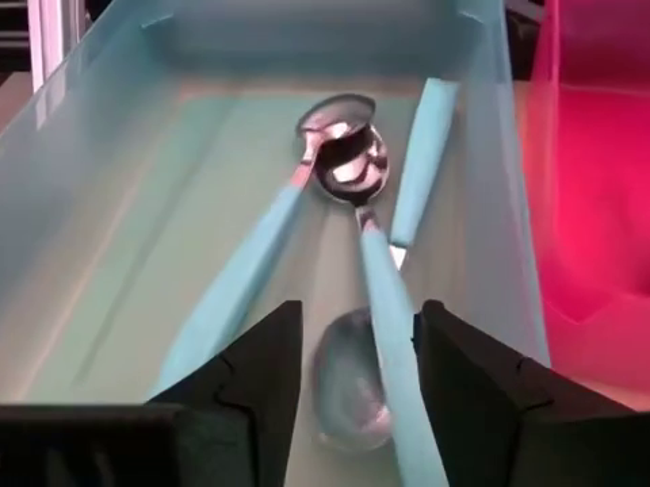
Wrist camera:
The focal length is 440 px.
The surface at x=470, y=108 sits 22.1 centimetres from the camera.
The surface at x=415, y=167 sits 20.9 centimetres from the camera.
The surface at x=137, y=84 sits 23.8 centimetres from the camera.
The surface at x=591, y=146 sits 22.2 centimetres from the camera.
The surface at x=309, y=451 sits 14.9 centimetres from the camera.
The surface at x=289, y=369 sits 8.3 centimetres from the camera.
